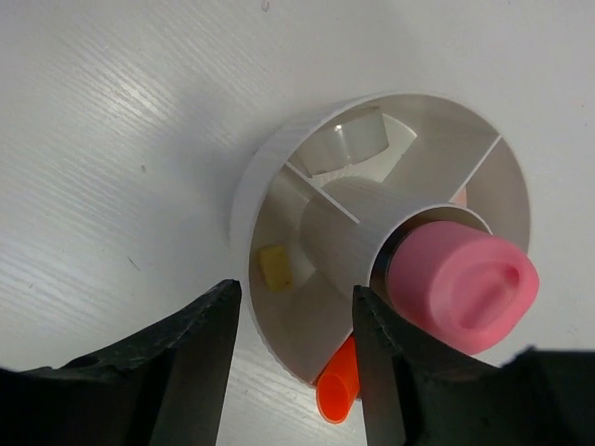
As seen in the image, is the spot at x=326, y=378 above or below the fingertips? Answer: Below.
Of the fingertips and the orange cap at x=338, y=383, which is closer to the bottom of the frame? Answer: The orange cap at x=338, y=383.
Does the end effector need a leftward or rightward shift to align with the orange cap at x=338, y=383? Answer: Right.
